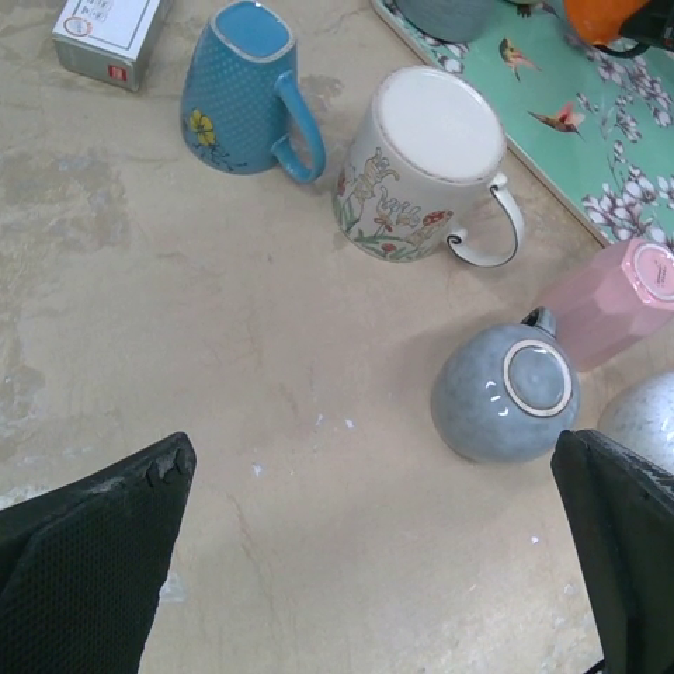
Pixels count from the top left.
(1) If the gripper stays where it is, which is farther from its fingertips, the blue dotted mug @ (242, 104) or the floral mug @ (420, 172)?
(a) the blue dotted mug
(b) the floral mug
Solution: a
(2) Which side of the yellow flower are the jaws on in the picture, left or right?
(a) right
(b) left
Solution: a
